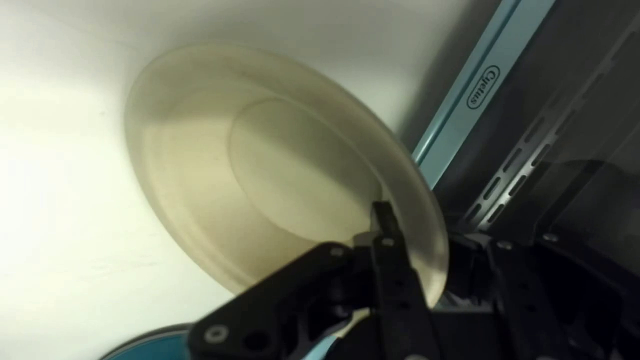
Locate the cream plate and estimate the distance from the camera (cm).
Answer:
(290, 164), 18.5 cm
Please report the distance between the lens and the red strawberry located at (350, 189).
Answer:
Red strawberry not visible
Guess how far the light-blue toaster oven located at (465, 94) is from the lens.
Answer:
21.1 cm
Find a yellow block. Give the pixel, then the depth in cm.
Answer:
Not found
